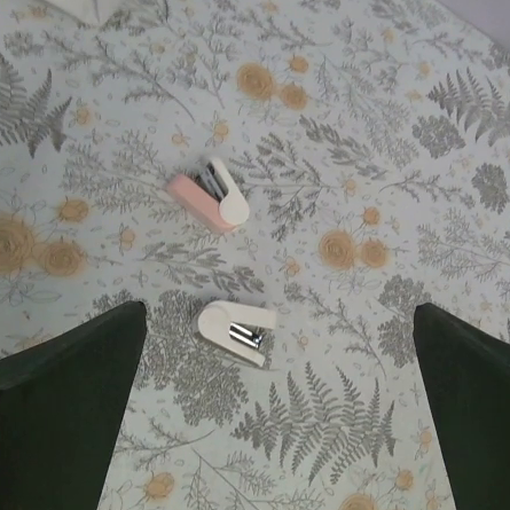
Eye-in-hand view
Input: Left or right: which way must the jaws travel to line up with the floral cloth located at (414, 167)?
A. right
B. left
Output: A
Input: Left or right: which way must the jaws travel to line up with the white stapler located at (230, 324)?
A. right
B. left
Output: B
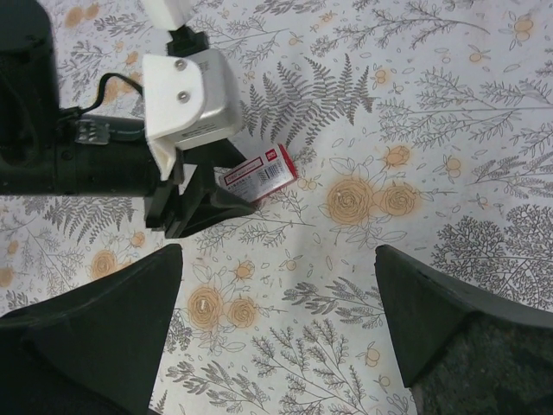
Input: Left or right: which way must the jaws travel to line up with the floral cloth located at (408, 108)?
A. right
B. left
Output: A
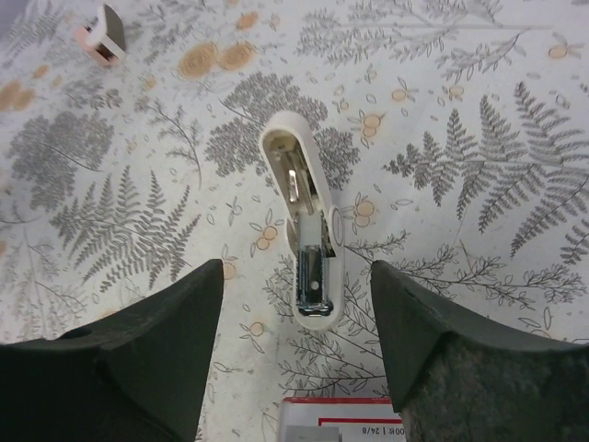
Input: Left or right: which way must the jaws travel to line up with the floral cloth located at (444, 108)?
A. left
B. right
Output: B
